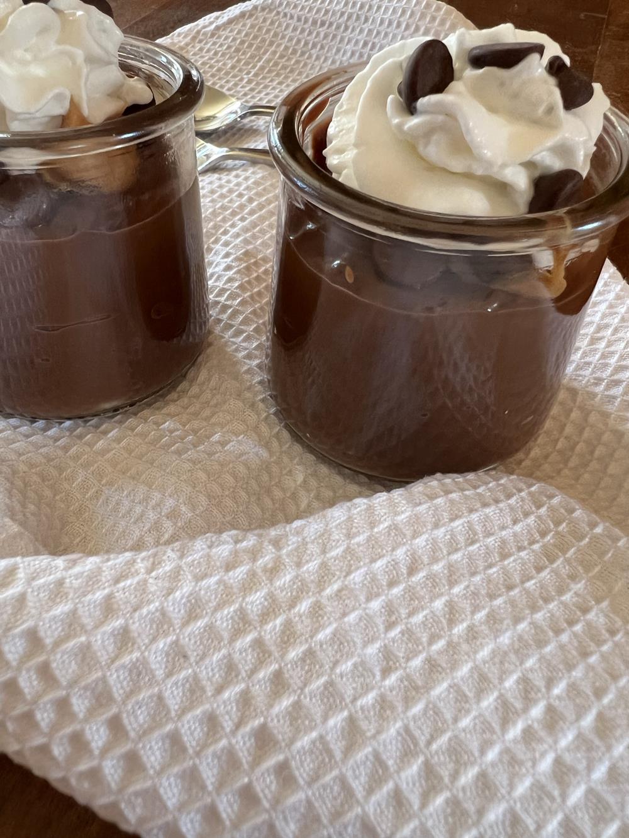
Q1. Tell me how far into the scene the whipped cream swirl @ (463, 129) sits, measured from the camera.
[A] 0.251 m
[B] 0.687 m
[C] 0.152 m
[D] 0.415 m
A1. A

